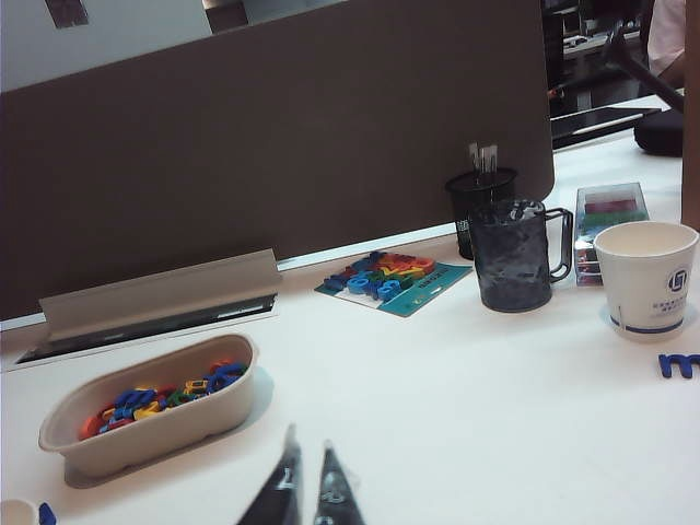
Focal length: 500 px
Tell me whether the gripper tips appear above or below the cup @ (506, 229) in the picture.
Below.
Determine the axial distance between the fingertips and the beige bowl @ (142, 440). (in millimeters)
Approx. 208 mm.
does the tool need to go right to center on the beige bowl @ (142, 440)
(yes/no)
No.
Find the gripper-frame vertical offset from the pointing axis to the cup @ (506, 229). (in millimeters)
143 mm down.
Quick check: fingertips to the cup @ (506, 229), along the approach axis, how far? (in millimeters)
Approx. 366 mm.
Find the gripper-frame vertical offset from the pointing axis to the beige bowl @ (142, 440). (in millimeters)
259 mm down.
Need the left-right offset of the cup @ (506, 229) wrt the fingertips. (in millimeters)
147 mm right.
